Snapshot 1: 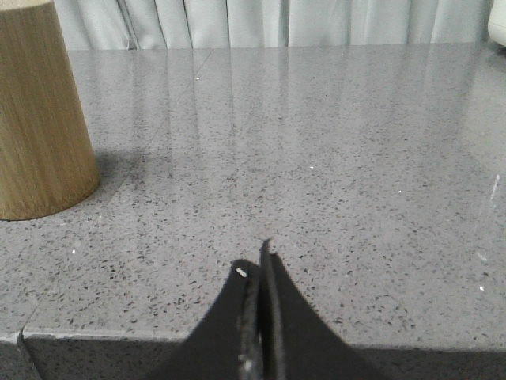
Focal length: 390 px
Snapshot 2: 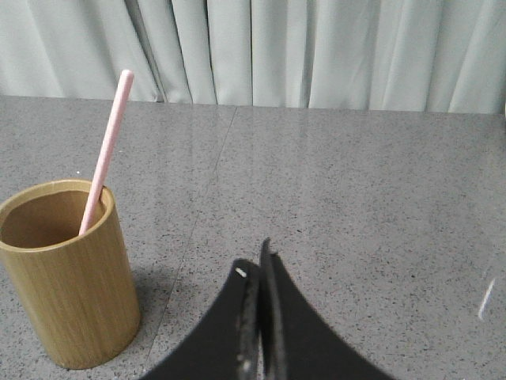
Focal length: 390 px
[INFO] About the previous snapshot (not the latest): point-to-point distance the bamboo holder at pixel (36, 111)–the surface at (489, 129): 0.379 m.
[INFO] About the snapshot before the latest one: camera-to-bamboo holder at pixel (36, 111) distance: 0.240 m.
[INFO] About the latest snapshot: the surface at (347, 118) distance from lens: 0.710 m.
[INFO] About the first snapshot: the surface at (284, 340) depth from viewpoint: 0.073 m.
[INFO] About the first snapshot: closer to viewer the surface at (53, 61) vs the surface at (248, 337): The surface at (248, 337).
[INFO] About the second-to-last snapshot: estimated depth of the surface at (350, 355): 0.068 m.
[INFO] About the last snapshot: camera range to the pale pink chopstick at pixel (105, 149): 0.281 m.
